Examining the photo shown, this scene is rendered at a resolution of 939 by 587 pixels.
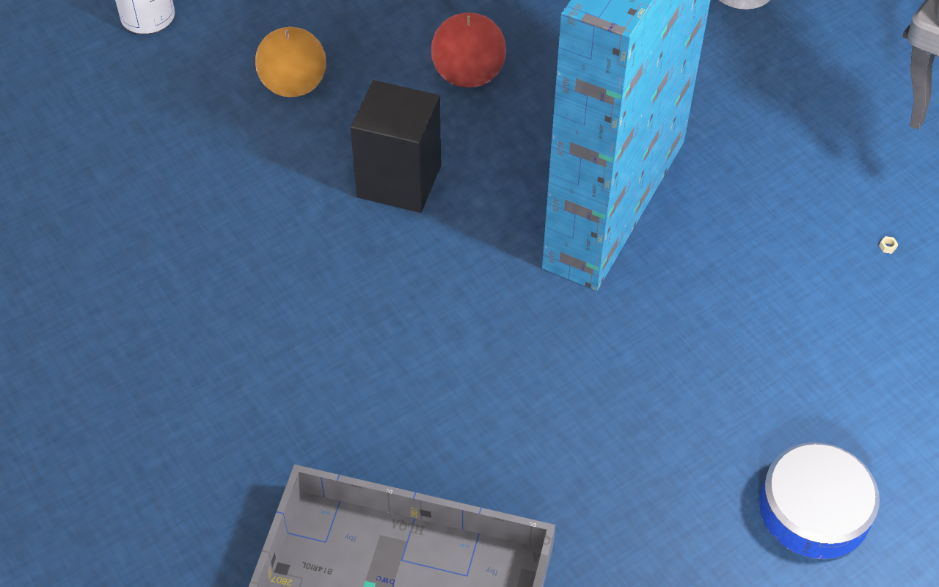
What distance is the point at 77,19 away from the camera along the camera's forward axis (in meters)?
1.422

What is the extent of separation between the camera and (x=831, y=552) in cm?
107.3

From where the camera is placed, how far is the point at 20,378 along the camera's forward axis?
1177 millimetres

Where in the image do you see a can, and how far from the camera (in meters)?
(819, 500), 1.076 meters

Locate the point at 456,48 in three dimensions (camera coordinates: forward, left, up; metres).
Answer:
(1.321, 0.012, 0.224)

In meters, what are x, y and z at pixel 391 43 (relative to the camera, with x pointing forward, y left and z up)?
(1.404, 0.076, 0.243)

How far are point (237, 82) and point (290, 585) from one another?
52.4 centimetres

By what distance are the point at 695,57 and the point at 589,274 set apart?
0.206 meters

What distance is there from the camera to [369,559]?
1.081m

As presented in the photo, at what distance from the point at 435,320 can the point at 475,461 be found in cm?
13.9

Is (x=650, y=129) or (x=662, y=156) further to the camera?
(x=662, y=156)

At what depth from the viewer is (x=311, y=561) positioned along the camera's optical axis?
3.542 ft

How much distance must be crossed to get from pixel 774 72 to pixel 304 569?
664 millimetres

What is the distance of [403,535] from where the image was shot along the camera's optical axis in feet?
3.585

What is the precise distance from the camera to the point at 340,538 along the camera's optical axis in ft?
3.580

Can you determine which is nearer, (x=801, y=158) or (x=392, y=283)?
(x=392, y=283)

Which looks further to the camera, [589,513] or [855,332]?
[855,332]

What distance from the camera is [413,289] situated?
123.1 centimetres
